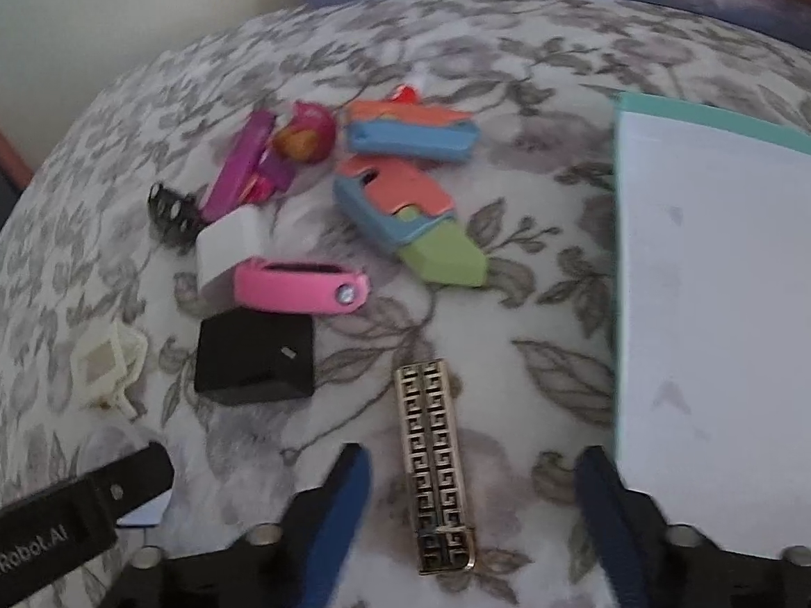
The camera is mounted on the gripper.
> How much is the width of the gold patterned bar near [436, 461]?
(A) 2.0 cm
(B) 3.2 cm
A
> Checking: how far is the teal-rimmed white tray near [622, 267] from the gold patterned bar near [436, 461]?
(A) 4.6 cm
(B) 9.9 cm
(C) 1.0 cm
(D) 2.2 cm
B
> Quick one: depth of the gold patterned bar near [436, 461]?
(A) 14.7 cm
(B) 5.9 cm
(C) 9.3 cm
A
